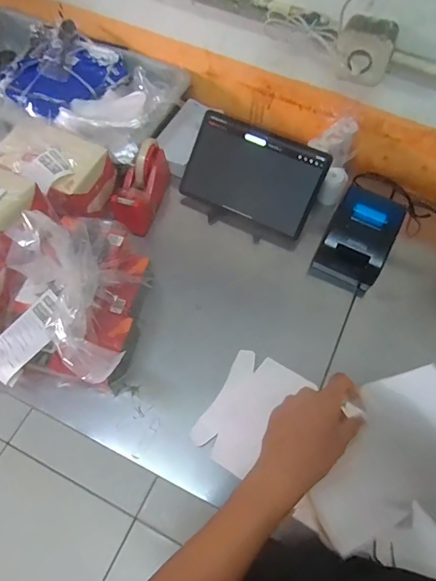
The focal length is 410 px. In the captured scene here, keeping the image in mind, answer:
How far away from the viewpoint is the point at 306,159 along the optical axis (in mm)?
732

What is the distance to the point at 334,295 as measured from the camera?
0.754 metres

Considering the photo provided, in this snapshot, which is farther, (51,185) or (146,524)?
(146,524)

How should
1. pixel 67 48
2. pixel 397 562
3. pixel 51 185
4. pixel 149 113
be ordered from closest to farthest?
1. pixel 397 562
2. pixel 51 185
3. pixel 149 113
4. pixel 67 48

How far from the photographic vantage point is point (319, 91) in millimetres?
770

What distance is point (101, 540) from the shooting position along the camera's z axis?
125.7 centimetres

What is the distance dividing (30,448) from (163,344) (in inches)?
38.62

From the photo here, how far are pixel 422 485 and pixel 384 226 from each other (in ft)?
1.374

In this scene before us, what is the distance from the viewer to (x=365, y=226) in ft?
2.340

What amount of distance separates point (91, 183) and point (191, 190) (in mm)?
192

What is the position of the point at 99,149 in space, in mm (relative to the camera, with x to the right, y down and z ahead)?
(-199, -236, 692)

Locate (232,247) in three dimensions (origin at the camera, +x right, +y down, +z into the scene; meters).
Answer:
(0.027, -0.082, 0.780)

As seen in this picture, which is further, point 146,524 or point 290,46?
point 146,524

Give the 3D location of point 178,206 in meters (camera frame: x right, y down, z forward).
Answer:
(-0.080, -0.170, 0.833)

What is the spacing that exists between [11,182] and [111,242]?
0.535 ft

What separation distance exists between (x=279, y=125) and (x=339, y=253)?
0.335 meters

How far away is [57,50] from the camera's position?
0.833 m

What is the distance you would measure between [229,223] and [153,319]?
250mm

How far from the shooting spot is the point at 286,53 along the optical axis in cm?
73.4

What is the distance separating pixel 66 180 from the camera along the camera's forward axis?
68.0 cm

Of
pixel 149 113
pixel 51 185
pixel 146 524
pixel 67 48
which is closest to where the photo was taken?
pixel 51 185

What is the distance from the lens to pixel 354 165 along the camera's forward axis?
84.7 centimetres

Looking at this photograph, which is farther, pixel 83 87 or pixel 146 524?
pixel 146 524
